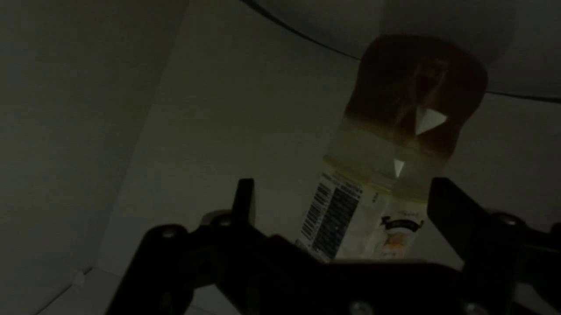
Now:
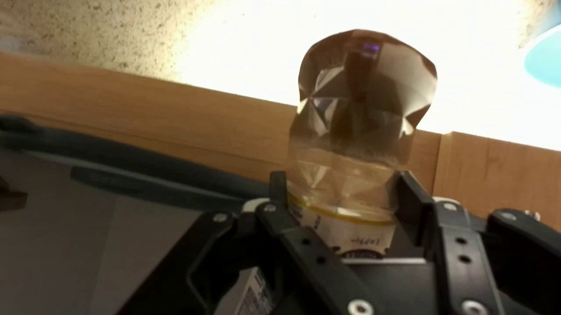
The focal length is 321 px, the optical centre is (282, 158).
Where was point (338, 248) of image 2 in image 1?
moved
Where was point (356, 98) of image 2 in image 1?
moved
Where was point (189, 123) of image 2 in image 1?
out of view
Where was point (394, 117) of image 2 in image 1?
moved
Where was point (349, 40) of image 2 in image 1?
moved
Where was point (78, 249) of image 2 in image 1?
[117, 96]
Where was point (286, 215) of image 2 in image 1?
on the gripper
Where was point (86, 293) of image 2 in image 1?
[117, 165]
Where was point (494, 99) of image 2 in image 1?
out of view
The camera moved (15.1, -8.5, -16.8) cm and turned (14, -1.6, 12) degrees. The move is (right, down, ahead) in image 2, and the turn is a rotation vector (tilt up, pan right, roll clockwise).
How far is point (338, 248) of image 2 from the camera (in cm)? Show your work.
Match in image 1: it moved, so can't triangulate
Depth by eye ≈ 14.4 cm
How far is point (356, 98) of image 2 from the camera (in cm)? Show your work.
Match in image 1: it moved, so can't triangulate
Depth by eye ≈ 15.2 cm
